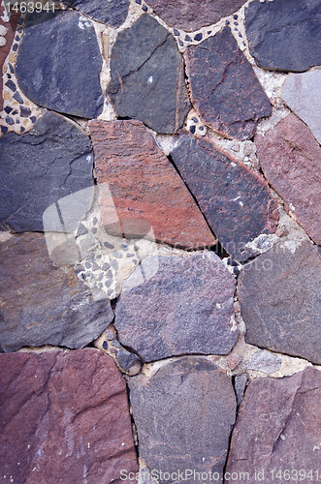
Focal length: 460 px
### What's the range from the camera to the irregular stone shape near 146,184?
About 93.7 centimeters from the camera.

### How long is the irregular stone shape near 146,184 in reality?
About 33.0 centimeters.

